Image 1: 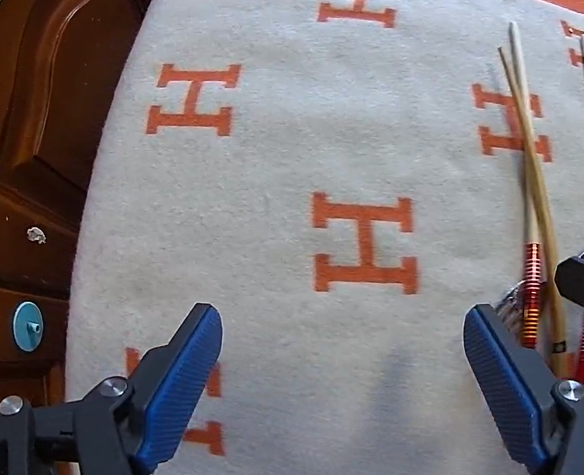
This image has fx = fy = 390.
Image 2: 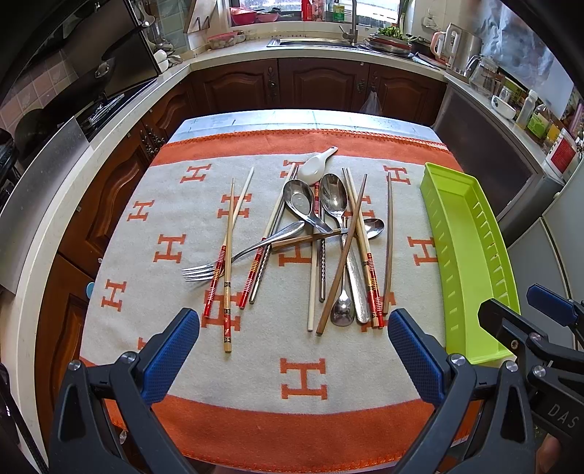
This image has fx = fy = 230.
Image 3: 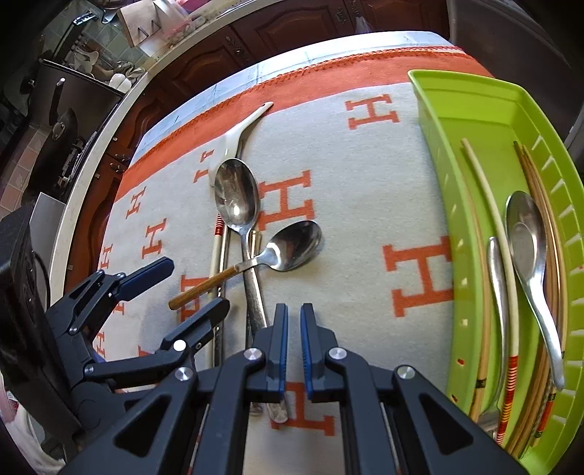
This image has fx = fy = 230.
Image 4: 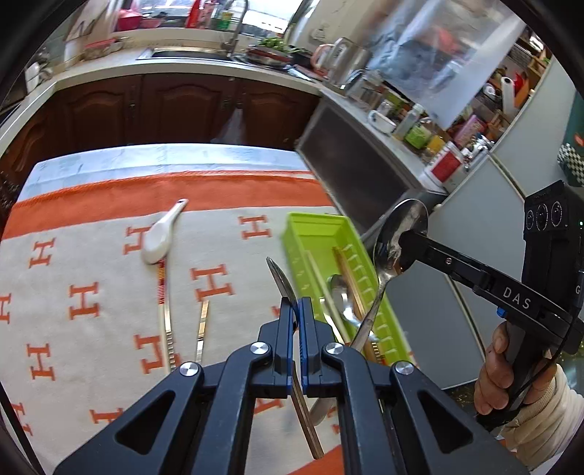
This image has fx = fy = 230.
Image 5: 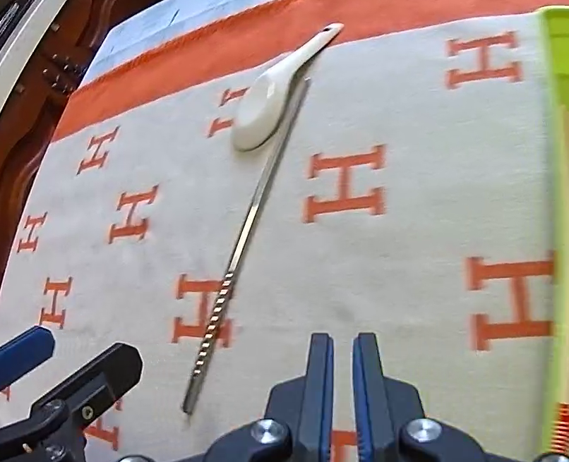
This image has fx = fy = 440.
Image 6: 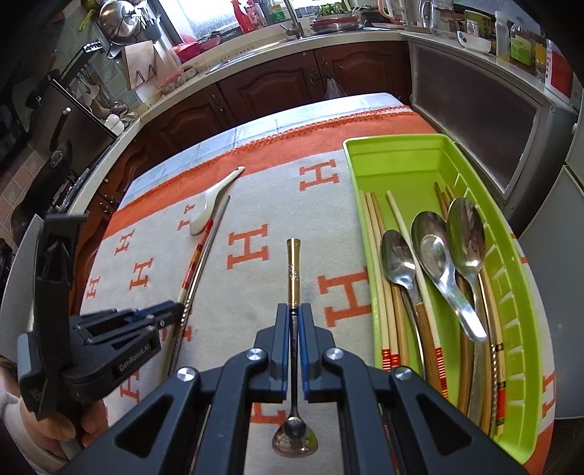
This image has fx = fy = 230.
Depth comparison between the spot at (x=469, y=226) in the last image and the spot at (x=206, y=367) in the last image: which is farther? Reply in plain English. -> I think the spot at (x=206, y=367) in the last image.
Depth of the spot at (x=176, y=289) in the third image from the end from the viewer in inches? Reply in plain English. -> The depth is 9.5 inches.
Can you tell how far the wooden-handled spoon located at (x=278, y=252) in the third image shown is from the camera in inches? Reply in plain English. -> I'd say 5.9 inches.
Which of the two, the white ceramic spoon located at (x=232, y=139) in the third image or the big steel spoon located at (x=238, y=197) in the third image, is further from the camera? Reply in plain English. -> The white ceramic spoon sits farther back.
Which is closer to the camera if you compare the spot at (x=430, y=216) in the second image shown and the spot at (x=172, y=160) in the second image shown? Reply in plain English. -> That would be the spot at (x=430, y=216) in the second image shown.
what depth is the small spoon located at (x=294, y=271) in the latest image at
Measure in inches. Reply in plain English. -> About 5.5 inches from the camera.
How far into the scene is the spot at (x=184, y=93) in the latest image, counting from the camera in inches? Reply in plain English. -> About 23.5 inches from the camera.
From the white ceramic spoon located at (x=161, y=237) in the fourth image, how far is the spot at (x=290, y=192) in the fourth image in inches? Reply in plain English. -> It comes to 10.4 inches.
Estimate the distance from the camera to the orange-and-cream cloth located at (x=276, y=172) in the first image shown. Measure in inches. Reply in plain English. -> About 7.1 inches from the camera.
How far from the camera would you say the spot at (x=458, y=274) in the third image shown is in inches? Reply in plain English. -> Approximately 3.8 inches.
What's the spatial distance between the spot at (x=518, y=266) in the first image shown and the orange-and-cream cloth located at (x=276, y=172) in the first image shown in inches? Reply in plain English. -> Best guess: 5.0 inches.
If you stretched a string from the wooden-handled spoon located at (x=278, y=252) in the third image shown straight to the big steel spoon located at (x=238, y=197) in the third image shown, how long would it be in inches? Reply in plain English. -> Straight line: 2.2 inches.
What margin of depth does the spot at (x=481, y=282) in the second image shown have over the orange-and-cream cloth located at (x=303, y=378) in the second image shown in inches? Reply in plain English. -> by 1.5 inches
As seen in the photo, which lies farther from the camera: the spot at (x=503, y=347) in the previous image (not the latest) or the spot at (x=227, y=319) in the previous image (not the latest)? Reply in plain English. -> The spot at (x=227, y=319) in the previous image (not the latest), it's more distant.
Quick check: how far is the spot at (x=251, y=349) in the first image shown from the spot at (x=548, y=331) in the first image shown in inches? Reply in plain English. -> It comes to 5.6 inches.
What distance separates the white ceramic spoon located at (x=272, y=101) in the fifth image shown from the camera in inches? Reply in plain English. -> 10.8 inches or so.
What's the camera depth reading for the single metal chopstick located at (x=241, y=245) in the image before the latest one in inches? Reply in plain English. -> About 10.0 inches from the camera.
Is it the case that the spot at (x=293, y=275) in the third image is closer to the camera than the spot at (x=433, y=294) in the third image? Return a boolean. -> False
